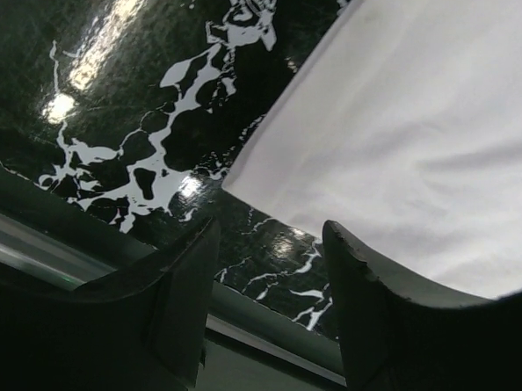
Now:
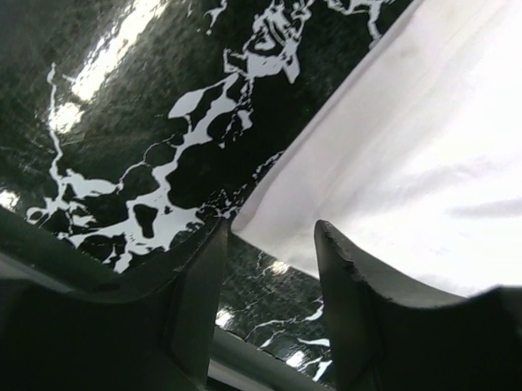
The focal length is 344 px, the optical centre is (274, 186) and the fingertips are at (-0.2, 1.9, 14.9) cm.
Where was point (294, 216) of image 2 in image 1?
[279, 174]
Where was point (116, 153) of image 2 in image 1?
[115, 121]
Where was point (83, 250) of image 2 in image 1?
[90, 213]
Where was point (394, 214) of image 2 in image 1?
[370, 169]
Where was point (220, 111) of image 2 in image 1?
[206, 79]
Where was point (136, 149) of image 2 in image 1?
[133, 117]
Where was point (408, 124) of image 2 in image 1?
[376, 83]
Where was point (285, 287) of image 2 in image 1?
[276, 242]
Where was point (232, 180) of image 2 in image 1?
[221, 143]
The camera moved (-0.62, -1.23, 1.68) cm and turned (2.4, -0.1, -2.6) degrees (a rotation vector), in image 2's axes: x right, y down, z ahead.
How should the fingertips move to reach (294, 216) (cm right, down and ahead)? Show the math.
Same point in image 1: (279, 174)
Lens distortion: small
Without the rotation = (279, 174) rotated by (-2.4, 0.1, 2.6) degrees = (280, 189)
Disparity in y = 189 - 216 = -27 px
Pixels from centre = 189 - 186 = 3 px
Depth = (focal length * move down - pixels from centre * move ahead) / disparity = (344 * (-1.23) - 3 * 1.68) / (-27) = (-423.12 - 5.04) / (-27) = -428.16 / (-27) = 15.9 cm
Right of the camera = (x - centre x) * depth / focal length = (294 - 274) * 15.9 / 344 = 0.9 cm
Down from the camera = (y - centre y) * depth / focal length = (216 - 186) * 15.9 / 344 = 1.4 cm
Offset = (right, down, depth) - fingertips = (0.9, 1.4, 15.9) - (-0.2, 1.9, 14.9) = (1.1, -0.5, 1.0) cm
Between the fingers? maybe
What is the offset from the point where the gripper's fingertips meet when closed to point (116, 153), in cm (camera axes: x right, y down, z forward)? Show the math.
Same point in image 1: (115, 121)
Lens distortion: small
Without the rotation = (115, 121) rotated by (-2.4, 0.1, 2.6) degrees = (120, 129)
Disparity in y = 129 - 153 = -24 px
Pixels from centre = 129 - 186 = -57 px
Depth = (focal length * move down - pixels from centre * move ahead) / disparity = (344 * (-1.23) - (-57) * 1.68) / (-24) = (-423.12 - (-95.76)) / (-24) = -327.36 / (-24) = 13.6 cm
Right of the camera = (x - centre x) * depth / focal length = (116 - 274) * 13.6 / 344 = -6.2 cm
Down from the camera = (y - centre y) * depth / focal length = (153 - 186) * 13.6 / 344 = -1.3 cm
Offset = (right, down, depth) - fingertips = (-6.2, -1.3, 13.6) - (-0.2, 1.9, 14.9) = (-6.0, -3.2, -1.3) cm
Between the fingers? no
